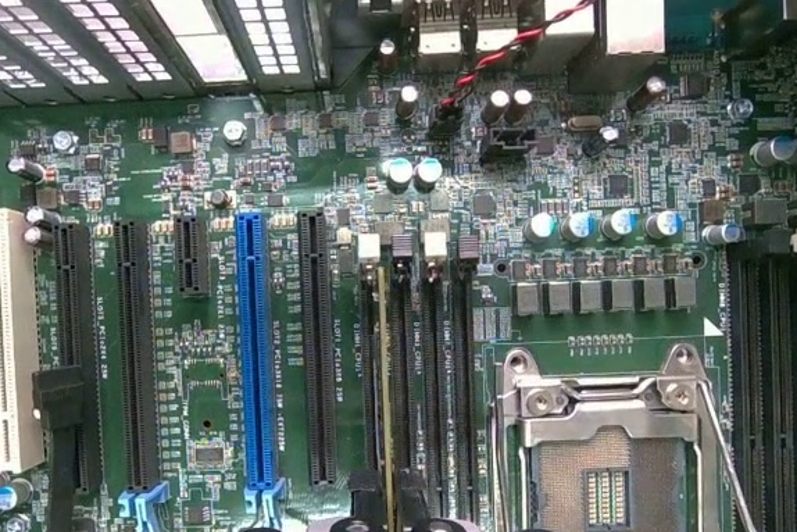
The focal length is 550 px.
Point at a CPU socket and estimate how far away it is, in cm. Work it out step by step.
Pixel: (608, 489)
Edges: (494, 471), (718, 468)
Apparent size = √((718 - 494)² + (471 - 468)²) = 224 px
Actual size ≈ 7.6 cm
Distance from the camera = focal length · actual size / apparent size = 550 · 7.6 / 224 = 18.7 cm
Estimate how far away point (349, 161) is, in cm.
18.7
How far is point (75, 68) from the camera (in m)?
0.164
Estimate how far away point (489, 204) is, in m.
0.184
